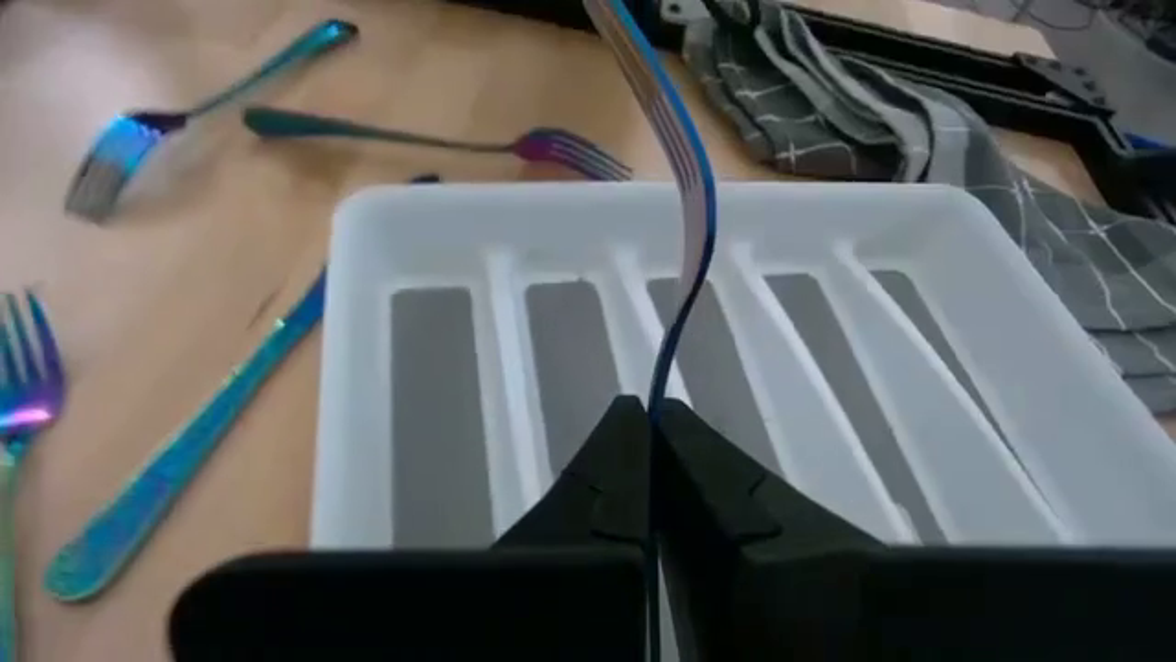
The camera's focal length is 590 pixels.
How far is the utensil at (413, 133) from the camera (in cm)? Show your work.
Actual size ≈ 20.0 cm
Opposite edges: (245, 112), (615, 159)
Apparent size = sqrt((615 - 245)^2 + (159 - 112)^2) = 373 px
Depth = focal length * actual size / apparent size = 590 * 20.0 / 373 = 31.6 cm
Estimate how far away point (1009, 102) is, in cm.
42.5
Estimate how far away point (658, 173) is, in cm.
34.4
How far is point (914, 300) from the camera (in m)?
0.31
